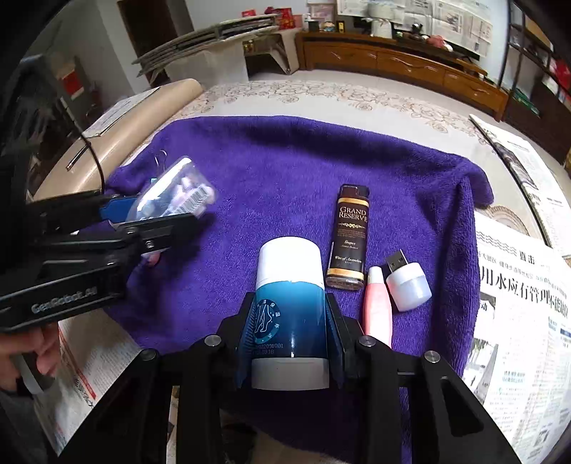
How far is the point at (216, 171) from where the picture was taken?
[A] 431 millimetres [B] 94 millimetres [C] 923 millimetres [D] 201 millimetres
D

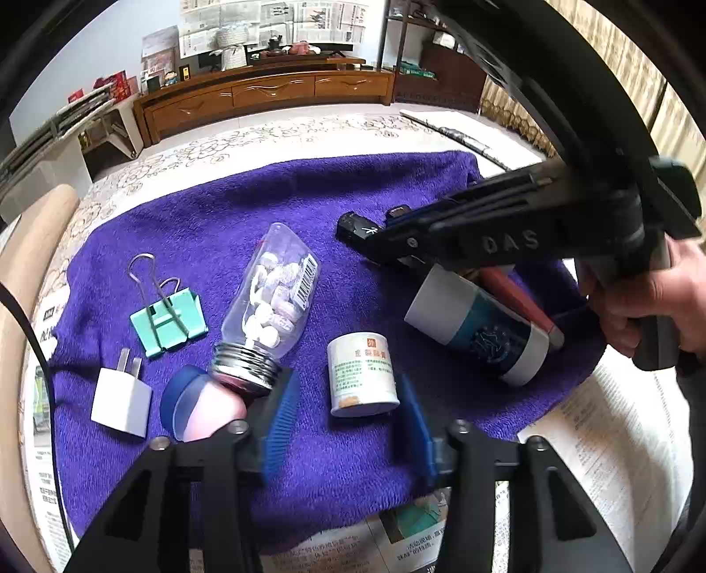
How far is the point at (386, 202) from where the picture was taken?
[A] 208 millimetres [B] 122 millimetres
A

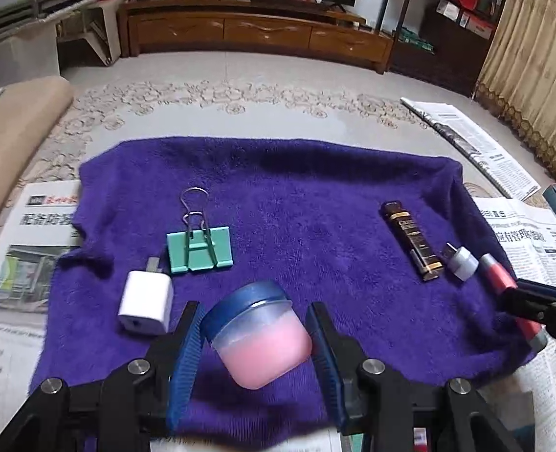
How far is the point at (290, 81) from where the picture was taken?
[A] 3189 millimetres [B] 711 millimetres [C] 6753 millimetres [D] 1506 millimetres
D

